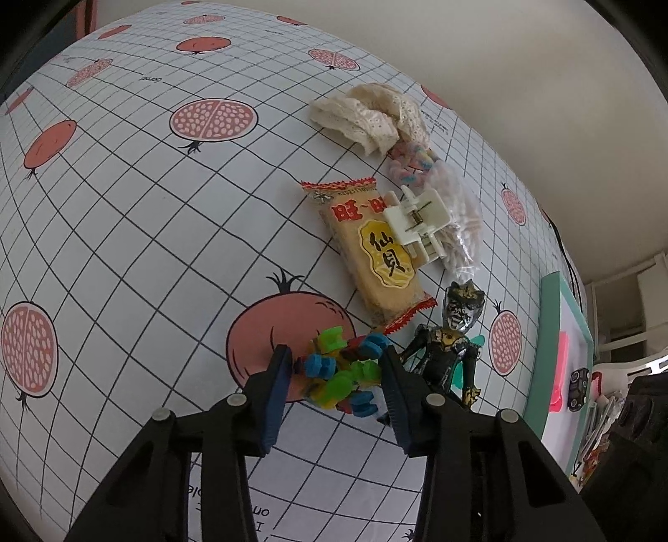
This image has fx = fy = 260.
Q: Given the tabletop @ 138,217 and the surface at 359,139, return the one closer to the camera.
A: tabletop @ 138,217
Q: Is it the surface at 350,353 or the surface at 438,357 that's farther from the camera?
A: surface at 438,357
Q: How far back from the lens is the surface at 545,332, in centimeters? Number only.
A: 22.3
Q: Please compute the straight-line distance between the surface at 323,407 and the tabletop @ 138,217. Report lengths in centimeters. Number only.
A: 14.7
